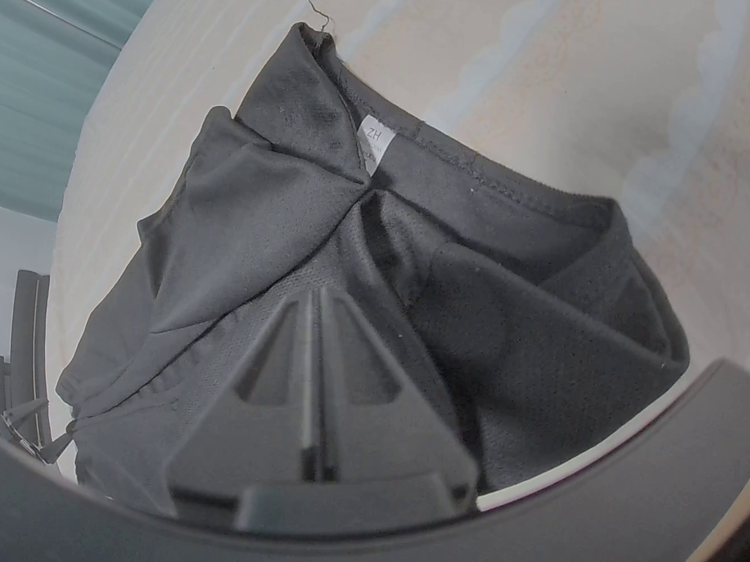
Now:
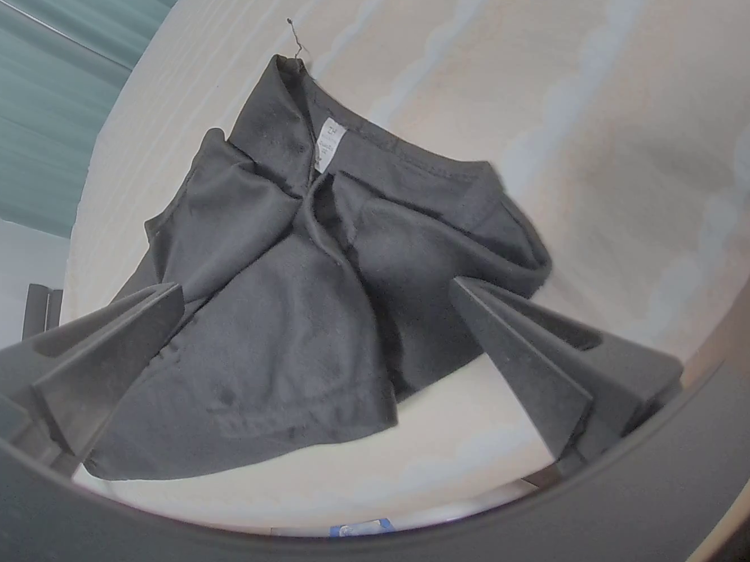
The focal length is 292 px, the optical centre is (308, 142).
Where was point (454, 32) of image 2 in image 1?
[540, 13]
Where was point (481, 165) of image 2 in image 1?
[601, 204]
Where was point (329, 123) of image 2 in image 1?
[371, 122]
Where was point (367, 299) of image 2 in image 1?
[441, 385]
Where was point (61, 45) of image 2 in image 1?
[49, 24]
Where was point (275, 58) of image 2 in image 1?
[298, 27]
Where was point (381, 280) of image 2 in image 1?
[462, 361]
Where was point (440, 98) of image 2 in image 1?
[531, 99]
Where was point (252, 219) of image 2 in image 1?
[264, 253]
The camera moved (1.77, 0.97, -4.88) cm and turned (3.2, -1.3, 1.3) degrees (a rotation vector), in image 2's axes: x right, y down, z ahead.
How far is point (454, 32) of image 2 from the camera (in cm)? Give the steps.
In image 1: (540, 13)
Lens distortion: too large to triangulate
Depth ≈ 14.6 cm
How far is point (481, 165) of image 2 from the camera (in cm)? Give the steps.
In image 1: (601, 204)
Lens distortion: too large to triangulate
Depth ≈ 11.0 cm
